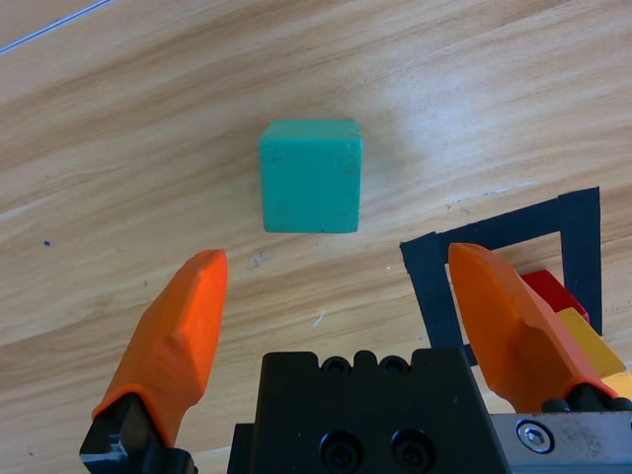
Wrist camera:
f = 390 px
The true width of the teal-green cube is 1.6 inches.
